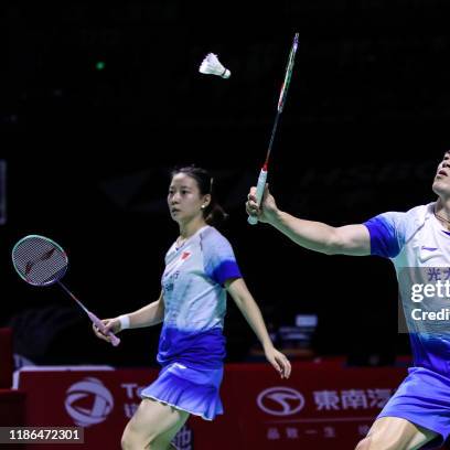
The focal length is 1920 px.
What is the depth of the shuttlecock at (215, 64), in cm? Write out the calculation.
Opposite edges: (198, 67), (231, 74)
Actual span ≈ 13.2 cm
Span in the image = √((231 − 198)² + (74 − 67)²) = 34 px
Distance = focal length × actual span ÷ span in the image = 1920 × 13.2 ÷ 34 = 745.4 cm
